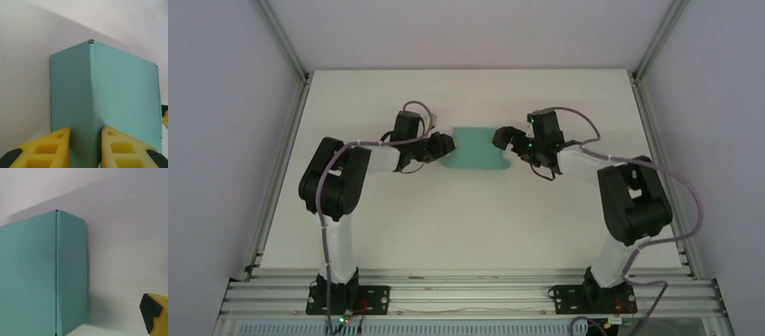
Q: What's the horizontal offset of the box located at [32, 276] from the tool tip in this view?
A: 35 mm left
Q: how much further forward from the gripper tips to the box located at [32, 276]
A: Approx. 46 mm
